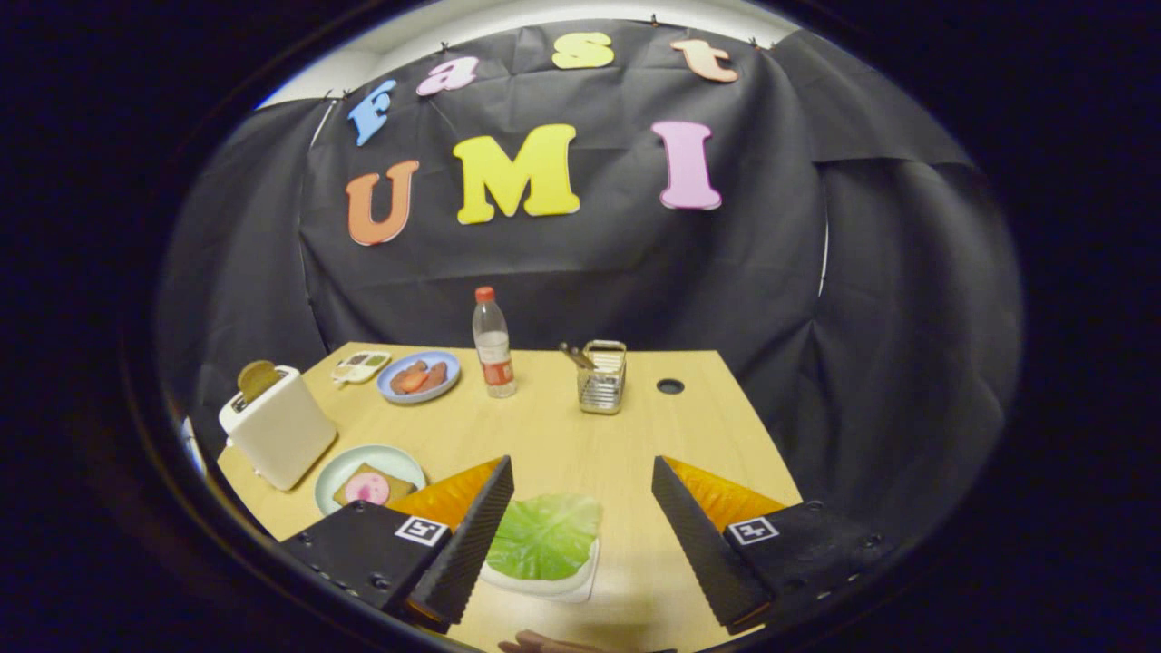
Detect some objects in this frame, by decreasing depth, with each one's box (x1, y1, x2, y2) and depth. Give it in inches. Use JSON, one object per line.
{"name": "colorful foam letter", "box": [346, 160, 419, 246], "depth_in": 27.1}
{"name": "colorful foam letter", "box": [453, 124, 580, 224], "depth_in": 25.2}
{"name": "colorful foam letter", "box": [651, 122, 722, 210], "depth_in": 24.7}
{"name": "clear plastic bottle", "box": [473, 287, 516, 397], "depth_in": 18.8}
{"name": "metal wire basket", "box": [578, 340, 627, 414], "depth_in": 18.4}

